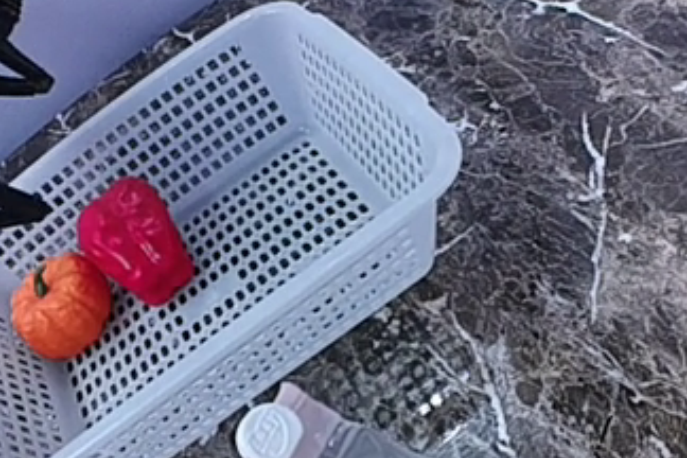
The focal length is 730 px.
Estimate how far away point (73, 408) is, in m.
0.51
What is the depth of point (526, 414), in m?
0.39
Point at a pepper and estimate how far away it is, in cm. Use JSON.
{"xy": [130, 240], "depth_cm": 48.6}
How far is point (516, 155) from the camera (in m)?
0.48
